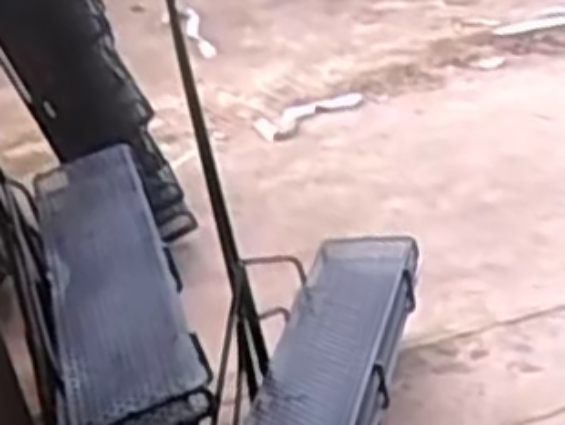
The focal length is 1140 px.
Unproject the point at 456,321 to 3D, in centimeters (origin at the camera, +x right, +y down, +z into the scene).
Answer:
(28.3, 17.9, 184.7)

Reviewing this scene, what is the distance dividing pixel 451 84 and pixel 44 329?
173.2cm

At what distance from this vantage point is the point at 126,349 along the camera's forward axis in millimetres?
1336

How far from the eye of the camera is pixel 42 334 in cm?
140.0

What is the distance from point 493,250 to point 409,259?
44.8cm

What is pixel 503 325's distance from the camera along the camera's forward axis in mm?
1808

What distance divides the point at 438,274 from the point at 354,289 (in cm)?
31.7

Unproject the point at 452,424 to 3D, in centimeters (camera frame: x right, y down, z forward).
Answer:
(24.0, 29.8, 159.7)

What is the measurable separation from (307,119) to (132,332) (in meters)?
1.575

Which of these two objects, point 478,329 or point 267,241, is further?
point 267,241

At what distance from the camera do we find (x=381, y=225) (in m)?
2.353

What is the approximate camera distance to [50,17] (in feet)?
6.909

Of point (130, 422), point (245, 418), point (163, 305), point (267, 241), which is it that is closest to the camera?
point (130, 422)

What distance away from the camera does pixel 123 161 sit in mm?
1791

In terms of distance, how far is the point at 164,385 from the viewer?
4.130 feet

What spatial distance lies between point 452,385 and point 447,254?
485 mm

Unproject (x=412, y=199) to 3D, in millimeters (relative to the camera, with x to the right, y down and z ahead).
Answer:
(274, -27, 2390)

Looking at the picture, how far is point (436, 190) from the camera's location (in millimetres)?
2361

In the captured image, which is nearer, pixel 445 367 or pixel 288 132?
pixel 445 367

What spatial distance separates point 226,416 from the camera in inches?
63.89

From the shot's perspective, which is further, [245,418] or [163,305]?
[245,418]

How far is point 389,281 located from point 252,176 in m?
0.986

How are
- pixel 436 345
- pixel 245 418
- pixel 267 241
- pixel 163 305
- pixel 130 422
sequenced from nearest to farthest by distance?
1. pixel 130 422
2. pixel 163 305
3. pixel 245 418
4. pixel 436 345
5. pixel 267 241
